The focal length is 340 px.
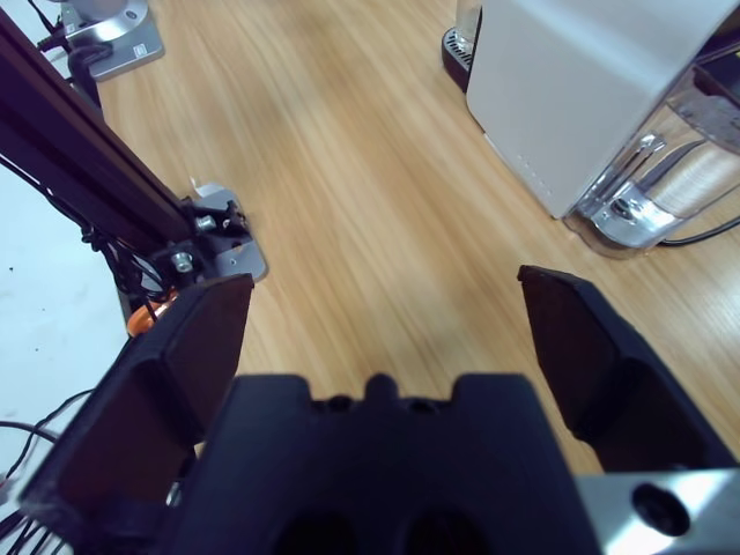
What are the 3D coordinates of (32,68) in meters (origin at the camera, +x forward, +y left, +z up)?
(0.159, 0.171, 0.111)

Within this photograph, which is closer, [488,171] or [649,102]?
[649,102]

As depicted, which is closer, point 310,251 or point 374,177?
point 310,251

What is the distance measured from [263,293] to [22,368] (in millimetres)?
235

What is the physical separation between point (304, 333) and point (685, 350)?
12.93 inches

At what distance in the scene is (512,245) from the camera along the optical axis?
0.33 metres

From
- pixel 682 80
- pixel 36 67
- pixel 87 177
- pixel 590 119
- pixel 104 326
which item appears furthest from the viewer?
pixel 104 326

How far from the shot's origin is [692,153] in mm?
209

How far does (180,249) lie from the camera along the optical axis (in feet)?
0.96

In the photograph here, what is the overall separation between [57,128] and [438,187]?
0.29 m

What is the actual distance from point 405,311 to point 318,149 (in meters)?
0.21

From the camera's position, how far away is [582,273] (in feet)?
1.04

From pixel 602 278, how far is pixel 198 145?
0.45 meters

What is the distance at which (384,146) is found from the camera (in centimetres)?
37.7

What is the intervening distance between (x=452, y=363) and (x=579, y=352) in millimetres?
209

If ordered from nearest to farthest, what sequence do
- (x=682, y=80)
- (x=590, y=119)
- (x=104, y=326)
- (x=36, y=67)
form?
(x=36, y=67) → (x=682, y=80) → (x=590, y=119) → (x=104, y=326)

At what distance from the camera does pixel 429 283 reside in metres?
0.32

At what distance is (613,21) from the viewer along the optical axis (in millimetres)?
205

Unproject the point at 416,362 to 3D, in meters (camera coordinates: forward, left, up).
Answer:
(0.295, -0.032, -0.059)

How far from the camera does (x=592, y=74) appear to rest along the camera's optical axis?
232 mm

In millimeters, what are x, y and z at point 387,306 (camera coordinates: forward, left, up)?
(313, -7, -12)

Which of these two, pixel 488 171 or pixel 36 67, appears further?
pixel 488 171

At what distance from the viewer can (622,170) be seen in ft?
0.85
